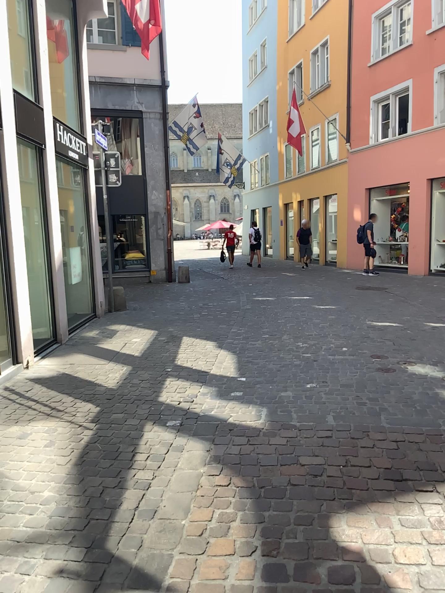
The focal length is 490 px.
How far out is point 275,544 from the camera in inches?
82.0

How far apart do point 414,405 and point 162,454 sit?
189 centimetres

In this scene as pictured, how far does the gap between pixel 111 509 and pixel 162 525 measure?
303mm

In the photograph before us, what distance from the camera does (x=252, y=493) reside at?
8.16ft

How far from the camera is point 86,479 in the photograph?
8.85 feet

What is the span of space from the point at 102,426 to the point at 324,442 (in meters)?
1.52

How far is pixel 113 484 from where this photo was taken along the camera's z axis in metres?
2.65

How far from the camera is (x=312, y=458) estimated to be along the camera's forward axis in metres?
2.83

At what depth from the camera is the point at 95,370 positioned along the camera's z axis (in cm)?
484

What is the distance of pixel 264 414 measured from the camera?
140 inches

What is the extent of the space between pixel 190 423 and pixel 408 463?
4.75 feet

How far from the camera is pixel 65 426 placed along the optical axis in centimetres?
344

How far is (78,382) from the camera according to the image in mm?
4477

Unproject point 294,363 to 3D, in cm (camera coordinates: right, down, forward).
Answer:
(69, 67, 484)

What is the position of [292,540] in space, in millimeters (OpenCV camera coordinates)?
(292, 1041, 2104)

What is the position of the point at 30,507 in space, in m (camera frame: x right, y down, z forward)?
(-0.94, 1.04, 2.42)
